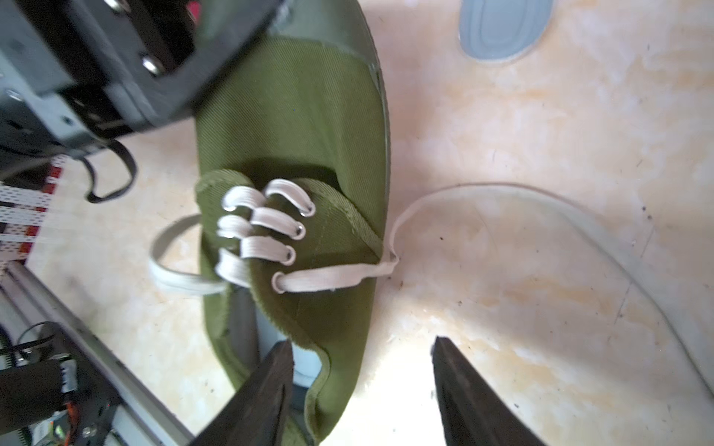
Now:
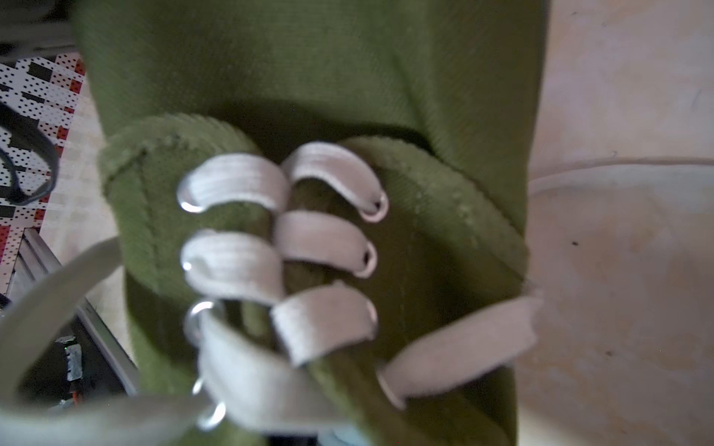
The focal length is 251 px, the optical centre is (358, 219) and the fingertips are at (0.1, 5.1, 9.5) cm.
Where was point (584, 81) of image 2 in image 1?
[442, 142]
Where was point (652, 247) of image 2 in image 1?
[478, 237]
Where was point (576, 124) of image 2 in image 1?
[440, 166]
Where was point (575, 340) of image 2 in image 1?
[443, 296]
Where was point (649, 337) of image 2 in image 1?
[478, 289]
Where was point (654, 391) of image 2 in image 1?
[482, 320]
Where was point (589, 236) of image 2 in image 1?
[448, 232]
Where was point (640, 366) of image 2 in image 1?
[475, 307]
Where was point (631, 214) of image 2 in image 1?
[468, 218]
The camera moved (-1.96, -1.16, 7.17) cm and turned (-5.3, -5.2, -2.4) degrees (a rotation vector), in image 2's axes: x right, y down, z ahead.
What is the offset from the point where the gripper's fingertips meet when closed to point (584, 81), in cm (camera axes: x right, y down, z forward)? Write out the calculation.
In image 1: (442, 142)
Lens distortion: small
Corrected for the turn = (442, 142) rotated by (5.3, 5.2, 2.4) degrees = (476, 117)
Shift in x = 476 - 584 = -108 px
Pixels from centre = 476 - 358 = 118 px
Depth = (focal length * move right - pixels from centre * move ahead) / shift = (251 * (-1.96) - 118 * 7.17) / (-108) = (-491.96 - 846.06) / (-108) = -1338.02 / (-108) = 12.4 cm
Right of the camera ≈ 11.2 cm
Down from the camera ≈ -6.4 cm
From the fingertips = (right, down, depth) - fingertips = (11.2, -6.4, 12.4) - (0.1, 5.1, 9.5) = (11.1, -11.5, 2.9) cm
Between the fingers? no
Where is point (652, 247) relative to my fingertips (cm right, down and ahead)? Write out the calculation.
In image 1: (478, 237)
Lens distortion: small
Corrected for the turn = (478, 237) rotated by (5.3, 5.2, 2.4) degrees = (506, 220)
Shift in x = 506 - 652 = -146 px
Pixels from centre = 506 - 358 = 148 px
Depth = (focal length * move right - pixels from centre * move ahead) / shift = (251 * (-1.96) - 148 * 7.17) / (-146) = (-491.96 - 1061.16) / (-146) = -1553.12 / (-146) = 10.6 cm
Right of the camera = (x - centre x) * depth / focal length = (652 - 358) * 10.6 / 251 = 12.4 cm
Down from the camera = (y - centre y) * depth / focal length = (247 - 219) * 10.6 / 251 = 1.2 cm
From the fingertips = (right, down, depth) - fingertips = (12.4, 1.2, 10.6) - (0.1, 5.1, 9.5) = (12.3, -3.9, 1.1) cm
Between the fingers? no
